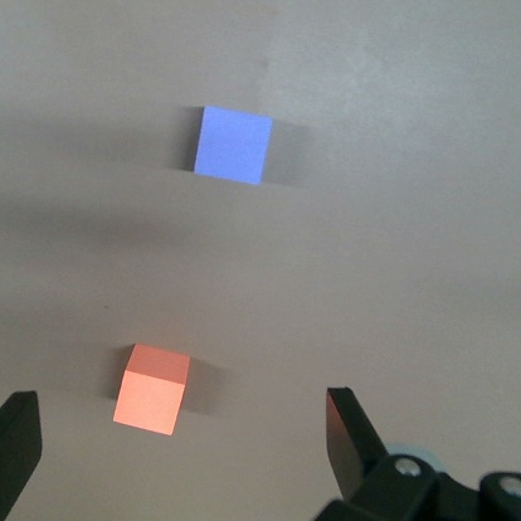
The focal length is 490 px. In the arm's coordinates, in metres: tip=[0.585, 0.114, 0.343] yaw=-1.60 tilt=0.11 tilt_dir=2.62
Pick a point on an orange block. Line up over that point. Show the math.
Orange block: at (151, 389)
Where the gripper would land: (218, 209)
Gap right in the image ~ -0.066 m
Gap up in the image ~ -0.171 m
Image right, in the arm's axes = (cos(yaw), sin(yaw)) = (cos(-1.60), sin(-1.60)) = (-0.029, -1.000)
Image up, in the arm's axes = (-sin(yaw), cos(yaw)) = (1.000, -0.029)
Move = gap right * image right + gap up * image up = -0.066 * (-0.029, -1.000) + (-0.171) * (1.000, -0.029) = (-0.169, 0.071) m
Goal = tip + move = (0.585, 0.114) + (-0.169, 0.071) = (0.416, 0.185) m
Distance to move = sqrt((-0.169)**2 + 0.071**2) = 0.183 m
Already lined up (within 0.02 m)? 0.183 >= 0.02, so no
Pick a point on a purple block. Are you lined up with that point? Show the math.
Purple block: at (233, 145)
Where the gripper would land: (218, 209)
Gap right in the image ~ 0.016 m
Gap up in the image ~ 0.067 m
Image right, in the arm's axes = (cos(yaw), sin(yaw)) = (cos(-1.60), sin(-1.60)) = (-0.029, -1.000)
Image up, in the arm's axes = (-sin(yaw), cos(yaw)) = (1.000, -0.029)
Move = gap right * image right + gap up * image up = 0.016 * (-0.029, -1.000) + 0.067 * (1.000, -0.029) = (0.067, -0.018) m
Goal = tip + move = (0.585, 0.114) + (0.067, -0.018) = (0.652, 0.096) m
Distance to move = sqrt(0.067**2 + (-0.018)**2) = 0.069 m
Lined up (within 0.02 m)? 0.069 >= 0.02, so no
